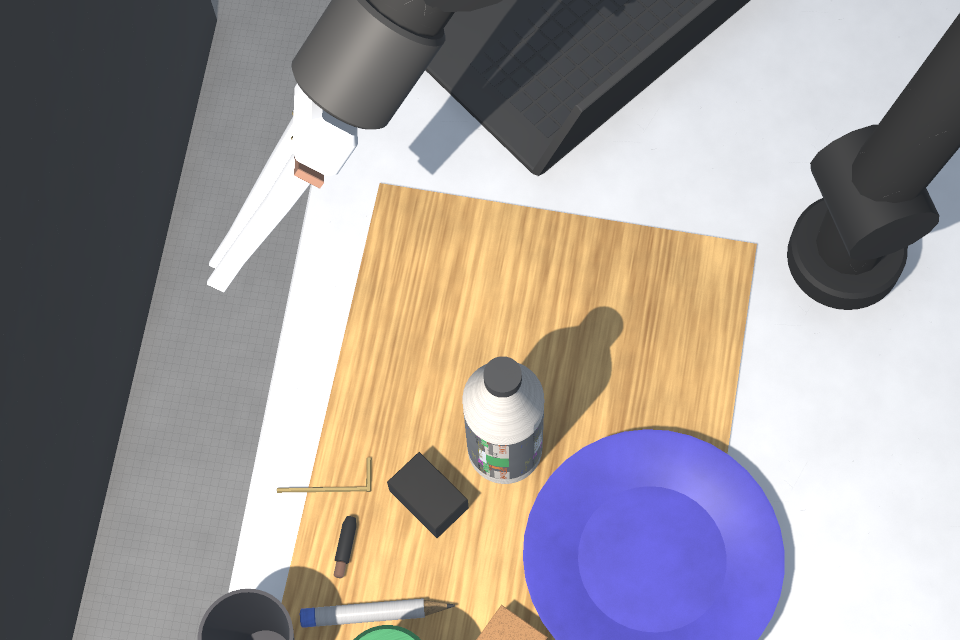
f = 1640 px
Q1. Give me the depth of the hex key at pixel (335,489). Use a full sentence.
A1. The distance from the camera to the hex key at pixel (335,489) is 1.45 m.

Q2. How far back from the lens is the box at pixel (428,494)? Use a full sentence.
A2. Looking through the camera, the box at pixel (428,494) is about 1.42 m away.

Q3. Give me the range from the camera to the point at (538,8). Use a full sentence.
A3. Along the camera's viewing axis, the point at (538,8) is 1.62 m out.

Q4. Work out how far the plate at pixel (653,543) is from the camera's viewpoint. Use a full sentence.
A4. Measured from the camera, the plate at pixel (653,543) is 1.43 m away.

Q5. Who's farther from the camera here, the plug at pixel (344,546) or the point at (231,431)? Use a full sentence.
A5. Of the plug at pixel (344,546) and the point at (231,431), the one with the larger depth is the point at (231,431).

Q6. Now find how far the box at pixel (428,494) is from the hex key at pixel (335,489). Use a full sentence.
A6. As the crow flies, the hex key at pixel (335,489) to the box at pixel (428,494) is 0.09 m.

